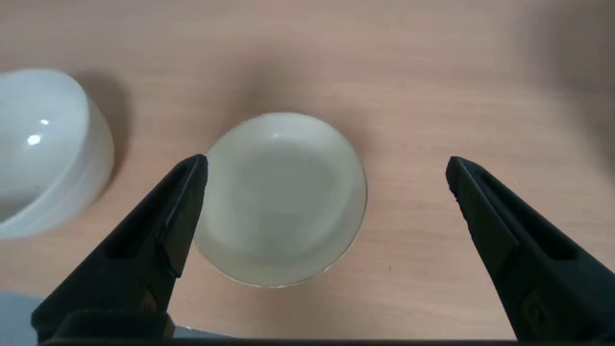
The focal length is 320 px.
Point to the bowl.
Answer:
(43, 144)

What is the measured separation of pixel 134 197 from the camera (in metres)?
0.331

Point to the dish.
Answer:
[282, 200]
